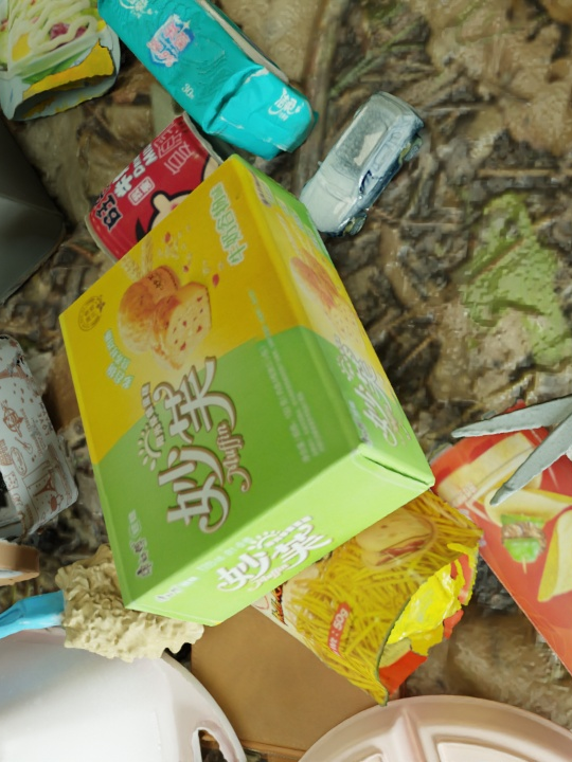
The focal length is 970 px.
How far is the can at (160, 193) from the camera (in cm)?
60.6
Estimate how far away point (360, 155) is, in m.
0.559
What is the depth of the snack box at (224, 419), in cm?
53.1
